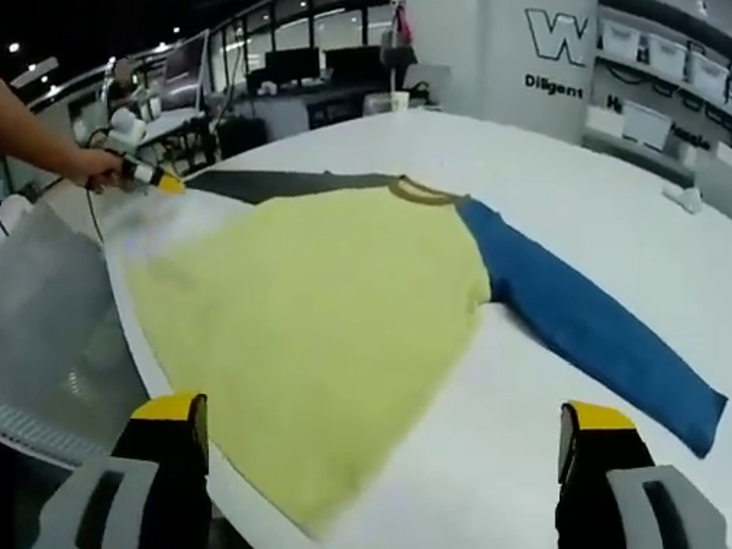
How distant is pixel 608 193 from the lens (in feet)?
1.60

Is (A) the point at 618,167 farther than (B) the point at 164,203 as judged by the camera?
Yes

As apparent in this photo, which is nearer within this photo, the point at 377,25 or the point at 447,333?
the point at 447,333

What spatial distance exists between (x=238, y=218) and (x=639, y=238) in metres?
0.65

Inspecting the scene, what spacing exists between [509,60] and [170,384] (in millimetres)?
2891

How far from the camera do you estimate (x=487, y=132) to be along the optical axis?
0.82m

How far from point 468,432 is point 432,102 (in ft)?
7.78

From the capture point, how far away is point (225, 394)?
0.681 ft

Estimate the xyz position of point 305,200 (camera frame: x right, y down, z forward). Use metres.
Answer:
(-0.092, -0.111, 0.448)

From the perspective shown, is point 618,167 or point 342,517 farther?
point 618,167

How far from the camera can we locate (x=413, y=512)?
141mm

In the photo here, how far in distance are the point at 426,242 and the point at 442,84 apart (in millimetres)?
2209

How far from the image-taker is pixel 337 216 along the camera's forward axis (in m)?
0.41

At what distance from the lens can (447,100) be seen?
219.3 cm

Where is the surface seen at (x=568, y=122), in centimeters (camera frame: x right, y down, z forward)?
(165.0, -123.4, 187.7)

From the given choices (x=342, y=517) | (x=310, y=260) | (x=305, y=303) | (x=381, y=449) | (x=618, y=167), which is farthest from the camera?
(x=618, y=167)

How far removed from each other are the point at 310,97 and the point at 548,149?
189.0 cm

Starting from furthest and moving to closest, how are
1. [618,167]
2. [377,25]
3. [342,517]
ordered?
[377,25], [618,167], [342,517]

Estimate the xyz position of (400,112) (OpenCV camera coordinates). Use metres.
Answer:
(0.130, -0.624, 1.058)

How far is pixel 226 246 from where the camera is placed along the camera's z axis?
36.7 centimetres

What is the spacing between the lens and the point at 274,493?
15.1 centimetres

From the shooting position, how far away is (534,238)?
35.7cm

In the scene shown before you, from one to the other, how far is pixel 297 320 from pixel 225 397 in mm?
95
